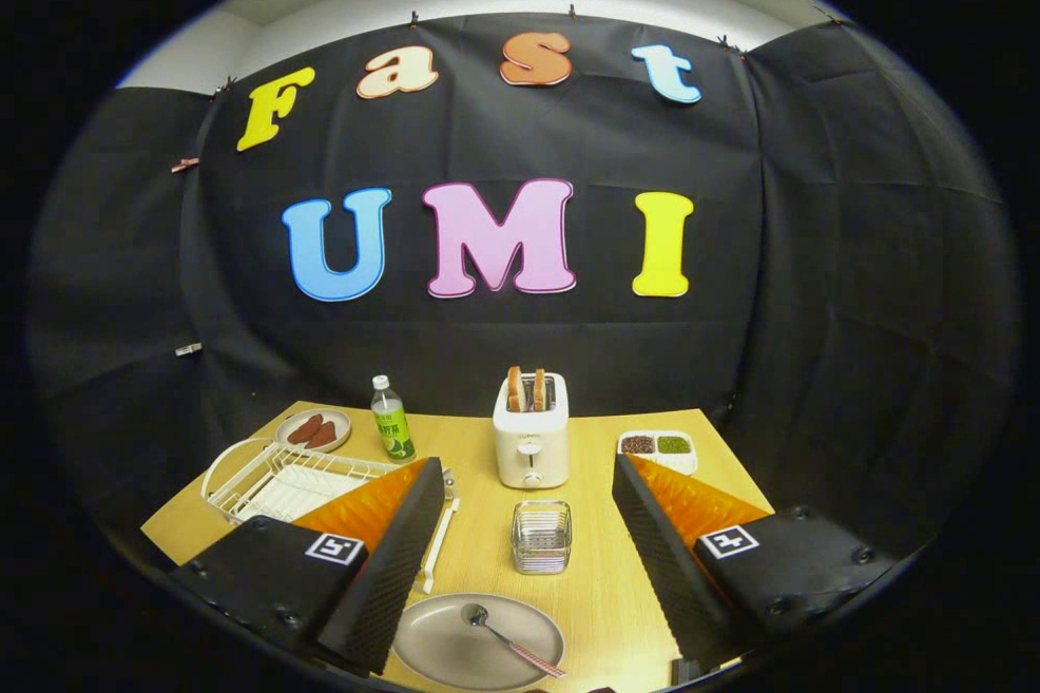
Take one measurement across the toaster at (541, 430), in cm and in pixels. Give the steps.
Actual size ~ 10.9 cm
Edge pixels: (495, 431), (567, 430)
Size in the image = sqrt((567 - 495)**2 + (431 - 430)**2) = 72 px
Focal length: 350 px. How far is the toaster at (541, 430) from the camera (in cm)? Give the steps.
Depth = focal length * actual size / size in the image = 350 * 10.9 / 72 = 53.0 cm
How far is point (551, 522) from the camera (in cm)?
40.4
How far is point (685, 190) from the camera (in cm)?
76.0
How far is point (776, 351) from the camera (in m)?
0.806
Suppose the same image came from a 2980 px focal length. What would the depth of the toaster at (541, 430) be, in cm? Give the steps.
Depth = focal length * actual size / size in the image = 2980 * 10.9 / 72 = 451.1 cm
